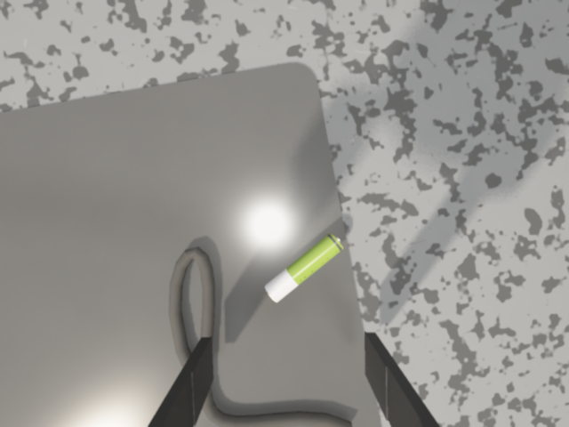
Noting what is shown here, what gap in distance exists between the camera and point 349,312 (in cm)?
15.3

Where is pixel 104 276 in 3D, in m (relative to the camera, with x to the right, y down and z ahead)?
(-0.093, 0.032, 0.145)

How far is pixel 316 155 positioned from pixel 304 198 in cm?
2.4

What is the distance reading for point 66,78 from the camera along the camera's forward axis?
142 millimetres

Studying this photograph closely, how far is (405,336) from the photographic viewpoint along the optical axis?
156 millimetres

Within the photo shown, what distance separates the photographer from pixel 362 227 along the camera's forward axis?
15.2cm

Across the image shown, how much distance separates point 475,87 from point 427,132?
0.036 metres

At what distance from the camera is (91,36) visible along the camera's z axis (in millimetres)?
142

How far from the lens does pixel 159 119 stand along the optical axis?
0.144m

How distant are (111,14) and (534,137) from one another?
0.766ft

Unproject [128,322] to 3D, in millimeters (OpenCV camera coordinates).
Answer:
(-81, 57, 147)

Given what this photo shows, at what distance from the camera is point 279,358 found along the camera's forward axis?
0.497ft

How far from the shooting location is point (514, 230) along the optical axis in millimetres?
157

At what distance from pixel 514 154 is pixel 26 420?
0.296 metres
